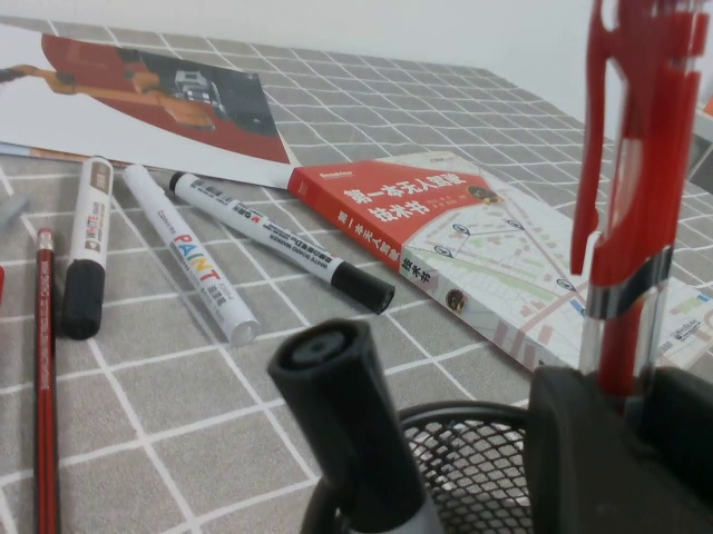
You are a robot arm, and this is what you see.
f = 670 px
**Question:** Would the spot at column 295, row 231 be farther from the viewpoint than the spot at column 416, row 379?
**Answer:** Yes

**Question:** Find the distance between the spot at column 401, row 368 and the camera. Give it in mm. Leave out the unit.
**Answer:** 313

**Question:** Next: the spot at column 543, row 18 or the spot at column 465, row 357, which is closer to the camera?
**Answer:** spot at column 465, row 357

**Question:** Based on this photo, what's the distance between the spot at column 401, row 368 and the spot at column 84, row 482? Give it in mm. Leave out the unit.
**Answer:** 146

**Question:** Less than 400 millimeters between the lens and the spot at column 84, row 482?
**Answer:** Yes

**Question:** how far away is the spot at column 90, row 362 from the camera in this shot
Give it in mm. Leave out the unit.
**Answer:** 264

